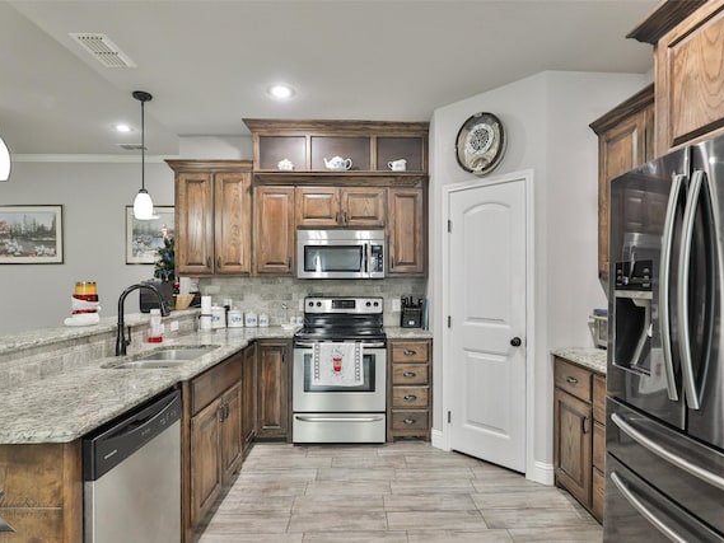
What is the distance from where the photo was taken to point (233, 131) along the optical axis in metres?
4.04

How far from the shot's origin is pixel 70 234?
17.3 ft

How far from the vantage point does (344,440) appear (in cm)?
343

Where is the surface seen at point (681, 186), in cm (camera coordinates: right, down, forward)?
(100, -27, 131)

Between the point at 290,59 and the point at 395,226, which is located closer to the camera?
the point at 290,59

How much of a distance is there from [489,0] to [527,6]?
0.72ft

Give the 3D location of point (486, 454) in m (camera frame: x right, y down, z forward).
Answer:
(0.93, 1.37, 3.12)

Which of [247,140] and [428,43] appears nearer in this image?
[428,43]

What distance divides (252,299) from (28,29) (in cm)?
255

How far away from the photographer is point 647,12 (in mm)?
2203

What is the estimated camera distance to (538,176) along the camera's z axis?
286cm

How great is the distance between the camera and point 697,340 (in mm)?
1234

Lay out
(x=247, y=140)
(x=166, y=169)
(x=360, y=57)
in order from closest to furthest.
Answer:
(x=360, y=57) < (x=247, y=140) < (x=166, y=169)

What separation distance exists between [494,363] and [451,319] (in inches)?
18.4

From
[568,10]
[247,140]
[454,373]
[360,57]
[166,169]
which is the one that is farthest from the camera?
[166,169]

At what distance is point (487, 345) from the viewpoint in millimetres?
3110

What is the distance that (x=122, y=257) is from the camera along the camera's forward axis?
529 centimetres

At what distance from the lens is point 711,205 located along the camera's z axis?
3.99 feet

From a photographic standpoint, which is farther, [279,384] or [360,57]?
[279,384]

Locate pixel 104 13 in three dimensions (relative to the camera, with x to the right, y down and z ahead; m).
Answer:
(-1.35, -1.35, 2.20)

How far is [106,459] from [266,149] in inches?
119

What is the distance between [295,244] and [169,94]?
1532mm

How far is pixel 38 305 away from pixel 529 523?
231 inches
